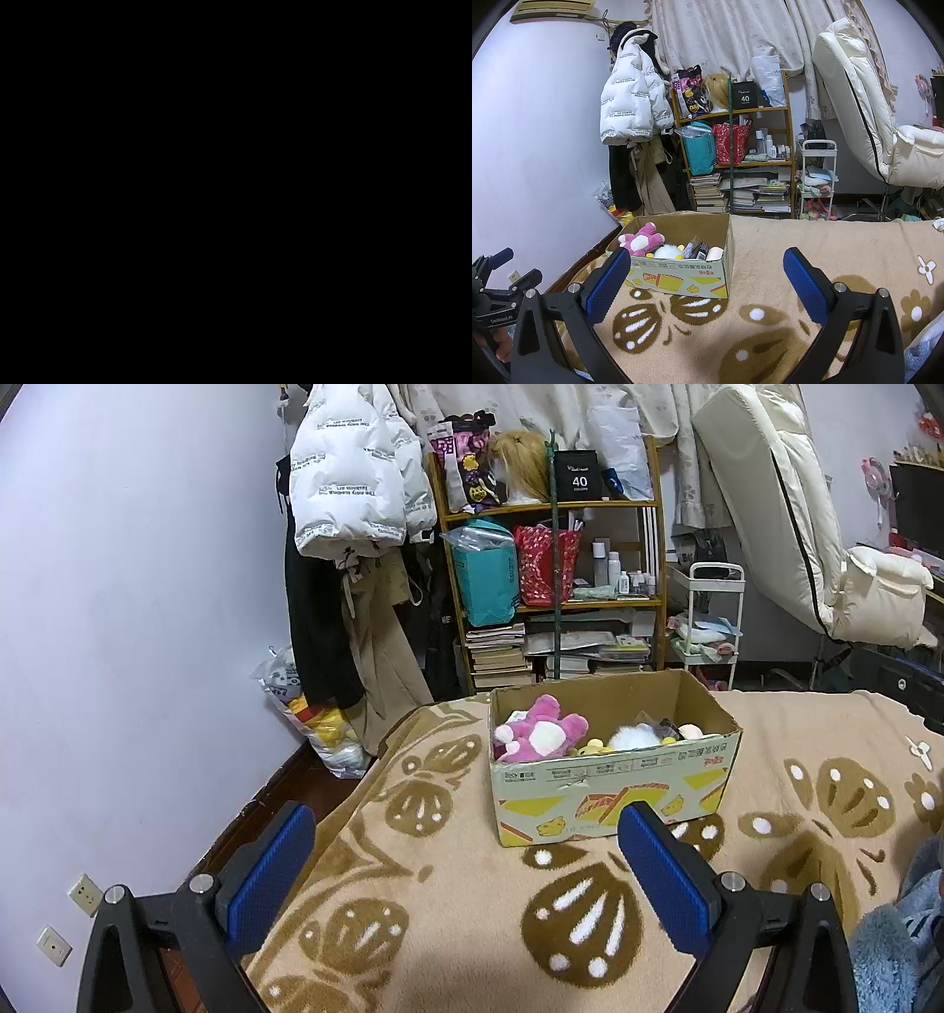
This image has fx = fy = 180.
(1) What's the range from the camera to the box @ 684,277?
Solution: 291mm
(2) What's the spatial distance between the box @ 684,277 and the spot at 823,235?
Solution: 369mm
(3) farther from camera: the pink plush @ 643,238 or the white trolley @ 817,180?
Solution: the white trolley
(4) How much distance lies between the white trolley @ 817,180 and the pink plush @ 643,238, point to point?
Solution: 889mm
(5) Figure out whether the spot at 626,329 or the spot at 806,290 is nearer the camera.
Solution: the spot at 806,290
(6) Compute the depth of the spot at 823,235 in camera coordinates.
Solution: 404mm
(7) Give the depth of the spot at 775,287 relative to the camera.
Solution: 308mm
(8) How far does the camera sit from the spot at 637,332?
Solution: 252mm
